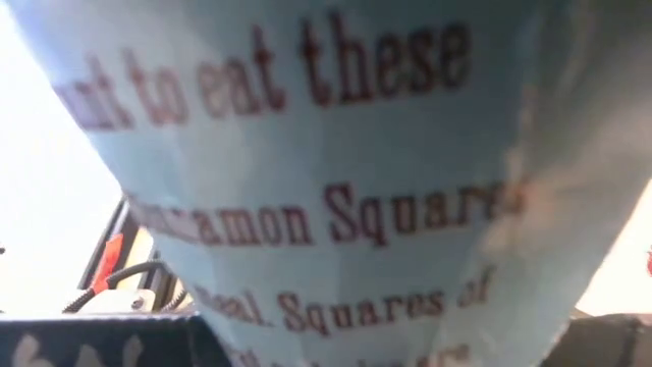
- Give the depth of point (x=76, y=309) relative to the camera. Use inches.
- 8.9 inches
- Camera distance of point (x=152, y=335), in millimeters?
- 36 millimeters
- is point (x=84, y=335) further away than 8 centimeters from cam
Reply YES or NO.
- NO
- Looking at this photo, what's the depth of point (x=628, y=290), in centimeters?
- 21.4 centimeters
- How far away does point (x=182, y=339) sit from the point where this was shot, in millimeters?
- 38 millimeters
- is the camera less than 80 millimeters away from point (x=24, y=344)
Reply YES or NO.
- YES
